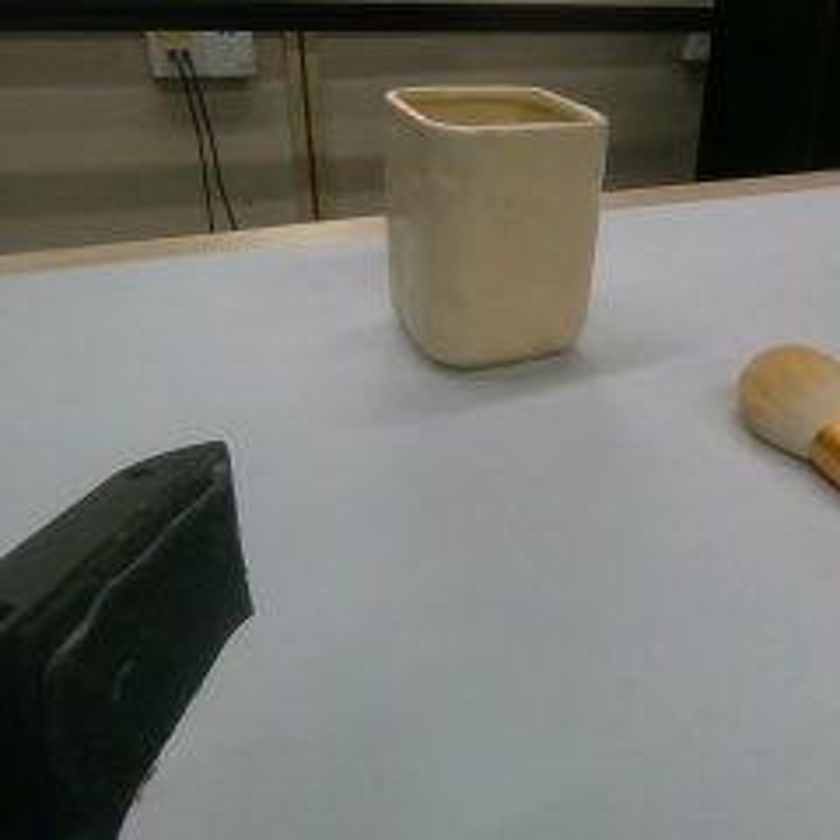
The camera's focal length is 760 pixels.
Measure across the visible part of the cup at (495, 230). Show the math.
Real span ~ 13.4 cm
Edges: (495, 85), (495, 365)
Apparent span = 365 - 85 = 280 px
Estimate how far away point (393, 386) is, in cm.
33.9
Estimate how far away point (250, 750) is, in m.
0.190
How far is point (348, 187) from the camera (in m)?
1.581
